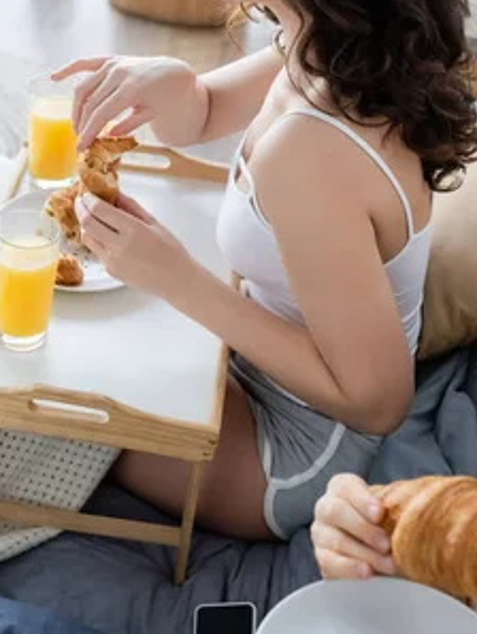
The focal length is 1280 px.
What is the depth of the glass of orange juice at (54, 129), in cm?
164.6
